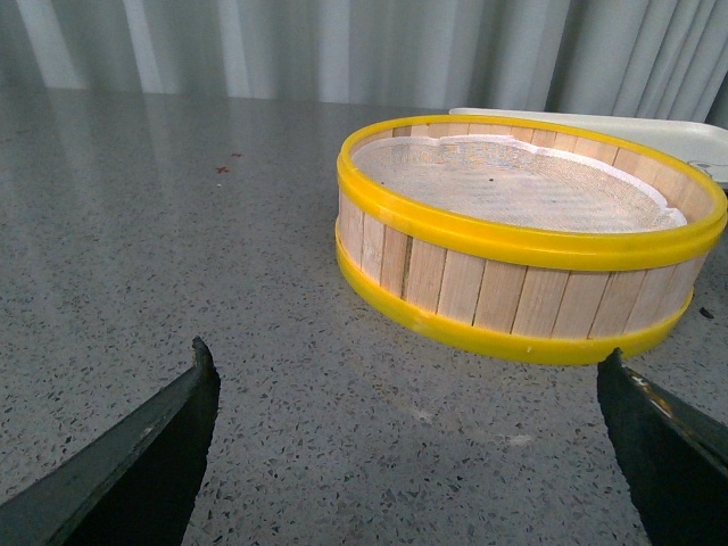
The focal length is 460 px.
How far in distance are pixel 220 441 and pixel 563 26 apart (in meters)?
0.756

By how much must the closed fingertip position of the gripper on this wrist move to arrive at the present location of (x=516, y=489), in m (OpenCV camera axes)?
(0.045, 0.052, 0.057)

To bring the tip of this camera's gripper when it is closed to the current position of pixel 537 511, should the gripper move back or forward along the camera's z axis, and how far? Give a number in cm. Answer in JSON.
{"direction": "forward", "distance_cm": 5.0}

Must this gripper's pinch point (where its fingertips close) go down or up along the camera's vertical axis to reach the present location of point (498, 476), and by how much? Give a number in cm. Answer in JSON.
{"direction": "down", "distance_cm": 4.9}

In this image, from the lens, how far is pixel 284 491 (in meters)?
0.154

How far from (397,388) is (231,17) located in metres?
0.666

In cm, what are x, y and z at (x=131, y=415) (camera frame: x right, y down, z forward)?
(-4.0, 2.3, 7.8)

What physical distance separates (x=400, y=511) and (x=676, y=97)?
805mm

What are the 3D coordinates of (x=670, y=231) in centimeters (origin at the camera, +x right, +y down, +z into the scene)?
(13.3, -2.1, 19.5)

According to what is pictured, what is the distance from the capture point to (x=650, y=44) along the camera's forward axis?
65.3 centimetres

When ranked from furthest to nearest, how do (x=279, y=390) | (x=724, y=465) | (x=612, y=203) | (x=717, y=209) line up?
(x=612, y=203) → (x=717, y=209) → (x=279, y=390) → (x=724, y=465)

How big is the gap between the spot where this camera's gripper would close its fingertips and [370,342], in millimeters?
125

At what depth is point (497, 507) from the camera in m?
0.153

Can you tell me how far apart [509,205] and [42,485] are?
29.3 centimetres

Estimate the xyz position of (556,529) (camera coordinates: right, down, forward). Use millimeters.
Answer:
(63, 81, 147)

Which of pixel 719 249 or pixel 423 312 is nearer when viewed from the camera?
pixel 423 312

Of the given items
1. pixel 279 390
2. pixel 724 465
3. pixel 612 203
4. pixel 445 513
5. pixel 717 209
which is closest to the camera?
pixel 724 465

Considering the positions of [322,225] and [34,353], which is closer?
[34,353]

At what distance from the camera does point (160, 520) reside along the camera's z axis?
77 millimetres

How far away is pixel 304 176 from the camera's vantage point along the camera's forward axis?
1.392ft

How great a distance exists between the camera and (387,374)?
206 millimetres

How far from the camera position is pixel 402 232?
21.3 cm

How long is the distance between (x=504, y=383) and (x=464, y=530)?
0.075 metres

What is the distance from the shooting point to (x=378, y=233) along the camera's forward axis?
0.225 metres

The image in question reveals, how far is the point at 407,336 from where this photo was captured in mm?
231

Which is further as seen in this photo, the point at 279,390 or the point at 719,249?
the point at 719,249

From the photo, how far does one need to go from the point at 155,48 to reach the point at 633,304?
746 mm
